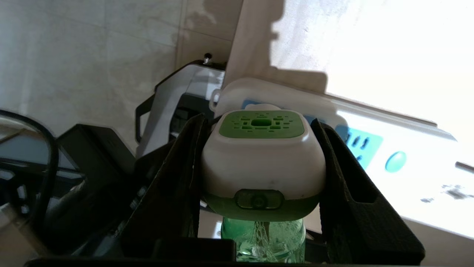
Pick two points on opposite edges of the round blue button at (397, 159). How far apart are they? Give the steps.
Physical size ≈ 1.8 cm
Endpoints: (387, 170), (405, 153)
Size in pixels = √((405 − 387)² + (170 − 153)²) = 25 px
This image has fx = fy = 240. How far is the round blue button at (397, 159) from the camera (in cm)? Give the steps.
Depth = focal length × physical size / size in pixels = 240 × 1.8 / 25 = 17.3 cm
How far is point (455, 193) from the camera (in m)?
0.222
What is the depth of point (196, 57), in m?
1.033
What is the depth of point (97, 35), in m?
1.066
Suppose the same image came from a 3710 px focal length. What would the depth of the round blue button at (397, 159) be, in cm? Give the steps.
Depth = focal length × physical size / size in pixels = 3710 × 1.8 / 25 = 267.1 cm
